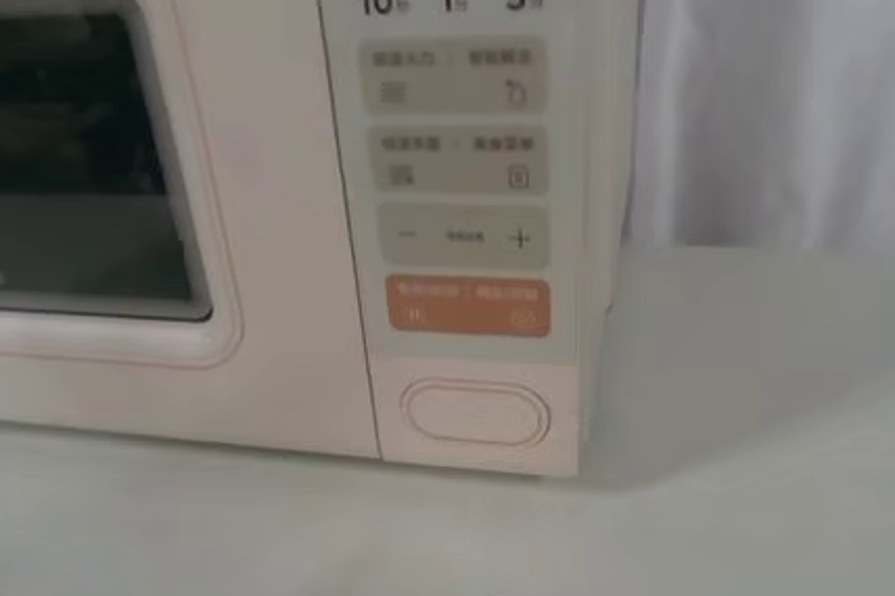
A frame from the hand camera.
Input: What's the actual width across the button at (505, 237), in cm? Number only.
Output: 2.1
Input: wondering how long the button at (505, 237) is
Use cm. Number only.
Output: 5.8
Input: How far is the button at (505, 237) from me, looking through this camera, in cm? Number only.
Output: 27.4
